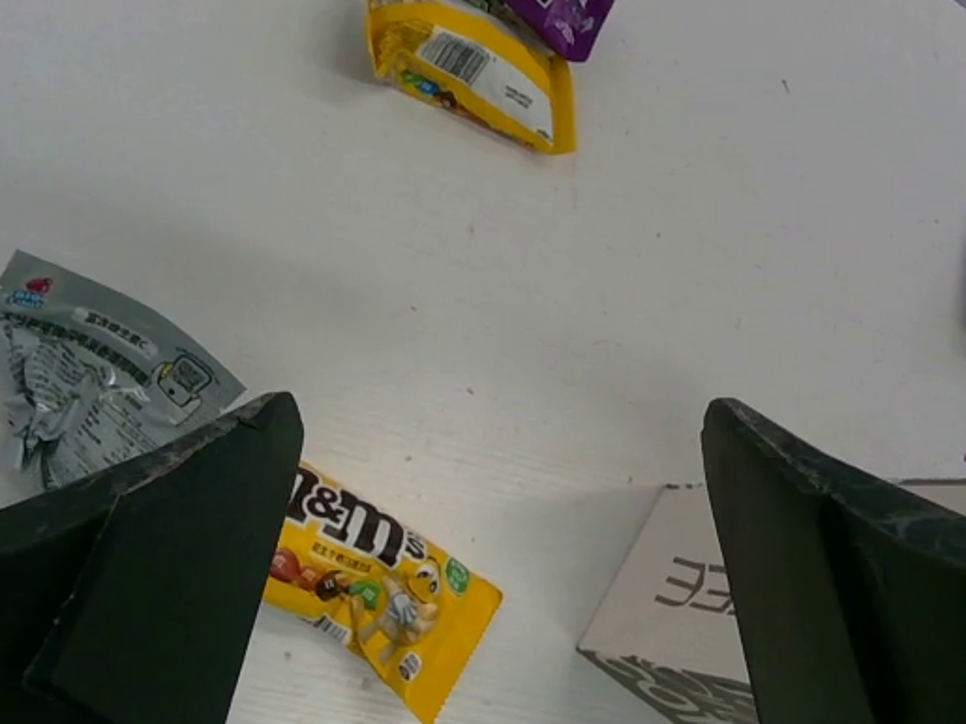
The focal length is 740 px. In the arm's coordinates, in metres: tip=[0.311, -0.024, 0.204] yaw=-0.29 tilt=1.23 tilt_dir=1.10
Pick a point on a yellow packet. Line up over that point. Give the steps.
Yellow packet: at (445, 55)
Going straight down, the gripper lands at: (328, 485)
Error right in the image ≈ 0.034 m
Error up in the image ≈ 0.199 m
Image right, in the arm's axes = (cos(yaw), sin(yaw)) = (cos(-0.29), sin(-0.29)) = (0.958, -0.286)
Image up, in the arm's axes = (-sin(yaw), cos(yaw)) = (0.286, 0.958)
Move = error right × image right + error up × image up = 0.034 × (0.958, -0.286) + 0.199 × (0.286, 0.958) = (0.089, 0.181) m
Target = tip + move = (0.311, -0.024) + (0.089, 0.181) = (0.400, 0.157) m
Distance to move = √(0.089² + 0.181²) = 0.202 m
Lined up before moving (within 0.02 m)? 0.202 ≥ 0.02, so no
